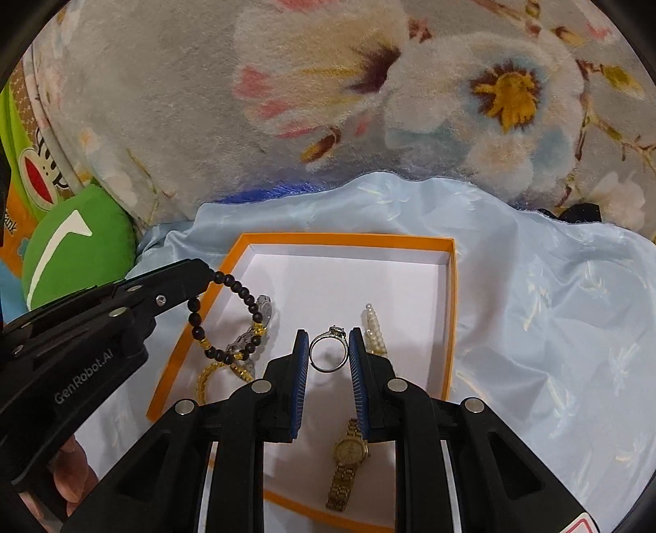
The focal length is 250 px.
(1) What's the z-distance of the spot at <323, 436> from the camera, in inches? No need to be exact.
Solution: It's roughly 6 in from the lens.
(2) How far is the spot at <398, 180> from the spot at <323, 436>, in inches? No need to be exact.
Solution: I get 9 in.
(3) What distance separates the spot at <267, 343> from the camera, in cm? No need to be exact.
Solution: About 20 cm.
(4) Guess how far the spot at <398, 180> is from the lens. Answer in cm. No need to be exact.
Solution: 22 cm.
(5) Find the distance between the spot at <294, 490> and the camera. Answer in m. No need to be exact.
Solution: 0.12 m, roughly.
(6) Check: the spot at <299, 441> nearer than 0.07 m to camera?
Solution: no
